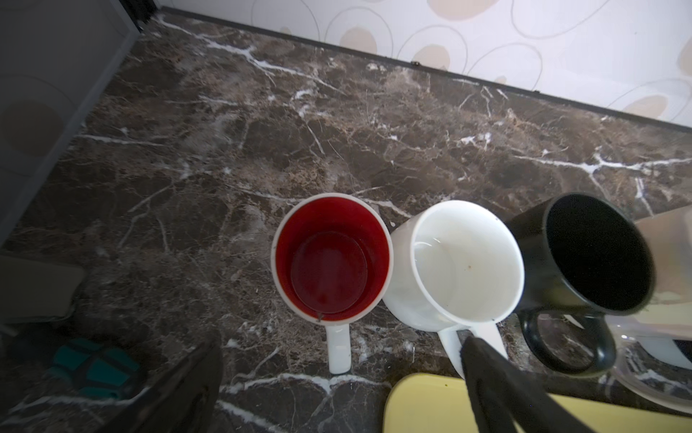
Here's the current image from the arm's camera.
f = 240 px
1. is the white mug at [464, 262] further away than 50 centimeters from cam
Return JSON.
{"estimate": false}
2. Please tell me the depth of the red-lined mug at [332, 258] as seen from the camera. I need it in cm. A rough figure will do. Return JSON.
{"estimate_cm": 23}
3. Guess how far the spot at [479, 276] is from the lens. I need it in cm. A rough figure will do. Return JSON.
{"estimate_cm": 21}
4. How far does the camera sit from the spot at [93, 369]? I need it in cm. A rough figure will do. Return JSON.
{"estimate_cm": 18}
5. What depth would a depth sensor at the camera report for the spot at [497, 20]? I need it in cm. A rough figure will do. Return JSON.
{"estimate_cm": 31}
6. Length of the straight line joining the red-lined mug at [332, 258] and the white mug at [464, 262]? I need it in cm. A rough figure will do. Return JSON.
{"estimate_cm": 13}
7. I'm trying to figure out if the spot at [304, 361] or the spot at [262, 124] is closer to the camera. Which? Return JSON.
{"estimate": "spot at [304, 361]"}
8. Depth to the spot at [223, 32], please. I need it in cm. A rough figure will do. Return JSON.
{"estimate_cm": 33}
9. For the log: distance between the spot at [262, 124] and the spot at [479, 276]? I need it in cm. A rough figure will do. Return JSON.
{"estimate_cm": 28}
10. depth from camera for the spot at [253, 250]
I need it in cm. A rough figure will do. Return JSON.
{"estimate_cm": 24}
